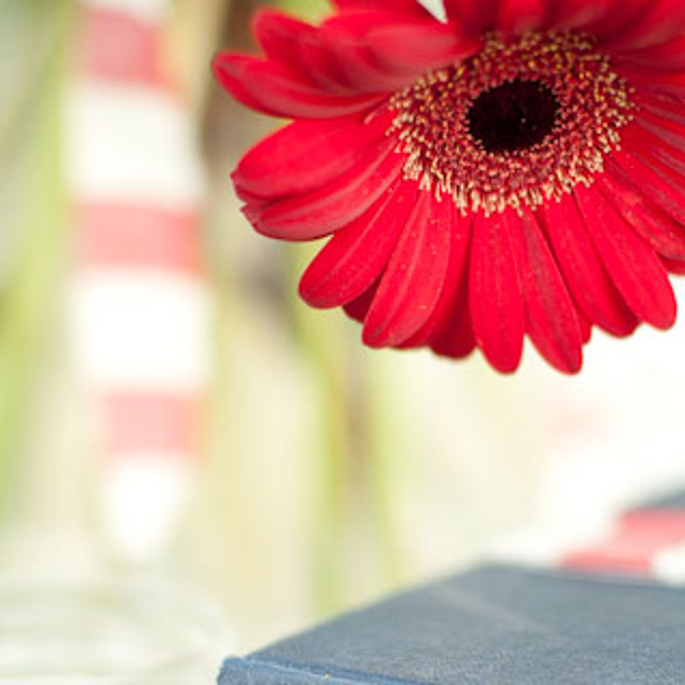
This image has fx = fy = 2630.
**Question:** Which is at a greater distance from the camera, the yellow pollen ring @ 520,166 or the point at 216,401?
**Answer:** the point at 216,401

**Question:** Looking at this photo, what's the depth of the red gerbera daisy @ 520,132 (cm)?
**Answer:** around 39.0 cm

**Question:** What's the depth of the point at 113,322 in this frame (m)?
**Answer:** around 0.556 m

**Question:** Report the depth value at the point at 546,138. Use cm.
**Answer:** around 39.2 cm

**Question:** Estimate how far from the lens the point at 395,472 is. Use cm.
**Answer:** around 56.4 cm

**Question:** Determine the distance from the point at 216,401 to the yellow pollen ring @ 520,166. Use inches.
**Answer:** around 7.9 in

